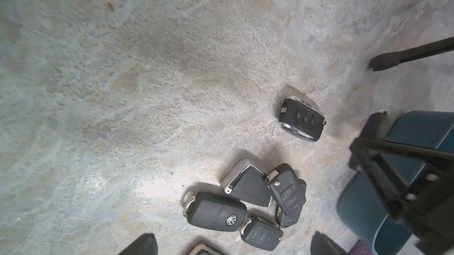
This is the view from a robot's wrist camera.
Q1. Looking at the image, is the car key located at (213, 211) situated on the gripper's left or right?
A1. left

Q2. How much more forward travel do the fingers need to be level with the car key located at (213, 211)? In cm, please. Spell it out.
A2. six centimetres

